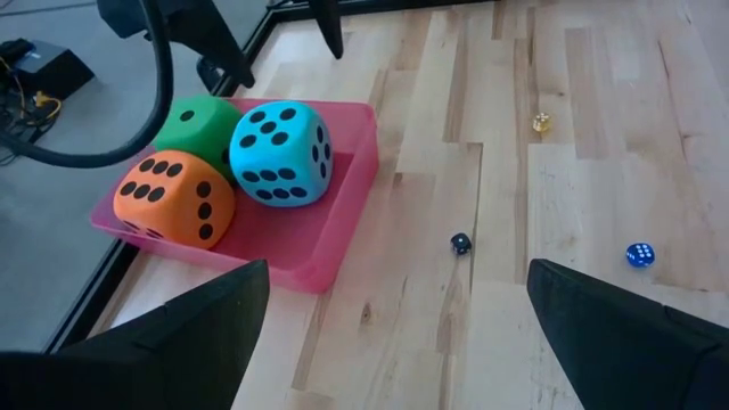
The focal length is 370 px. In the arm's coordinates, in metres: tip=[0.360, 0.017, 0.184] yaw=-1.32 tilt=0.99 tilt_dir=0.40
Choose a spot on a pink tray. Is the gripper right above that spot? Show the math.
Pink tray: pixel (297, 237)
Spot straight below the gripper: (442, 391)
Offset right in the image: about -0.127 m
Offset up in the image: about 0.144 m
Image right, in the arm's axes = (cos(yaw), sin(yaw)) = (cos(-1.32), sin(-1.32)) = (0.248, -0.969)
Image up, in the arm's axes = (-sin(yaw), cos(yaw)) = (0.969, 0.248)
Move = offset right * image right + offset up * image up = -0.127 * (0.248, -0.969) + 0.144 * (0.969, 0.248) = (0.108, 0.159) m
Target = tip + move = (0.360, 0.017) + (0.108, 0.159) = (0.468, 0.176) m
Distance to move = sqrt(0.108^2 + 0.159^2) = 0.192 m
Lined up (within 0.02 m)? 0.192 >= 0.02, so no
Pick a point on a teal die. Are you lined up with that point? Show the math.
Teal die: pixel (281, 152)
Spot straight below the gripper: (442, 391)
Offset right in the image: about -0.116 m
Offset up in the image: about 0.185 m
Image right, in the arm's axes = (cos(yaw), sin(yaw)) = (cos(-1.32), sin(-1.32)) = (0.248, -0.969)
Image up, in the arm's axes = (-sin(yaw), cos(yaw)) = (0.969, 0.248)
Move = offset right * image right + offset up * image up = -0.116 * (0.248, -0.969) + 0.185 * (0.969, 0.248) = (0.150, 0.158) m
Target = tip + move = (0.360, 0.017) + (0.150, 0.158) = (0.510, 0.175) m
Distance to move = sqrt(0.150^2 + 0.158^2) = 0.218 m
Lined up (within 0.02 m)? 0.218 >= 0.02, so no
